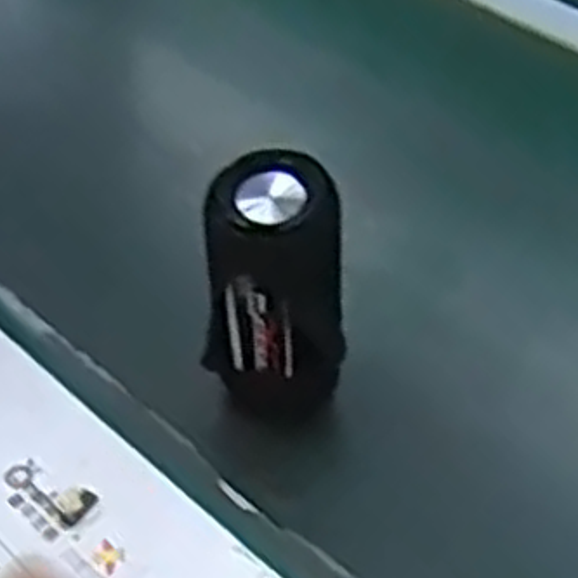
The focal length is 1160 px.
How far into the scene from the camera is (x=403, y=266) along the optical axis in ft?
3.371

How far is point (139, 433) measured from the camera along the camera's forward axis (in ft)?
1.978

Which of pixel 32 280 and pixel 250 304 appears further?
pixel 32 280

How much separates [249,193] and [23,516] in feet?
0.646

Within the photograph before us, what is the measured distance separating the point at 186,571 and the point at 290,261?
157 millimetres

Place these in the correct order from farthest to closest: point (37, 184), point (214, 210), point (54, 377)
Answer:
point (37, 184)
point (54, 377)
point (214, 210)

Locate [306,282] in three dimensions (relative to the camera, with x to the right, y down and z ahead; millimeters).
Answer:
(9, -3, 583)

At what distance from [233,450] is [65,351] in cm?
11.1

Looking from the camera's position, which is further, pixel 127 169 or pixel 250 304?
pixel 127 169

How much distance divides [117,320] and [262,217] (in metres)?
0.828

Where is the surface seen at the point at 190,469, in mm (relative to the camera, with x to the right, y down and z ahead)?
(-50, 92, 588)

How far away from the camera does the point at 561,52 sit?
0.979 meters

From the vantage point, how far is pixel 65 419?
61.8 centimetres

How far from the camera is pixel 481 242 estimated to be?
1.018 meters

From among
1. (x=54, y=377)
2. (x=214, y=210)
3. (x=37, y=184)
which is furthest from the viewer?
(x=37, y=184)

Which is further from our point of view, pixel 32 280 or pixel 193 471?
pixel 32 280

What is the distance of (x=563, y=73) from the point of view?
3.208 ft

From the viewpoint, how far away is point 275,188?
56.7cm

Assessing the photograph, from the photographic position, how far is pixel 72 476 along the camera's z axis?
59.6 centimetres

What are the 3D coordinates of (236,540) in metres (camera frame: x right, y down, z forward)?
(-0.025, 0.122, 0.558)

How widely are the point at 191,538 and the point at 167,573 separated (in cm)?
2.1

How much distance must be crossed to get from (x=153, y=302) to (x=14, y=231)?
178mm

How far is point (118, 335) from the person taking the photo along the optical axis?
53.95 inches
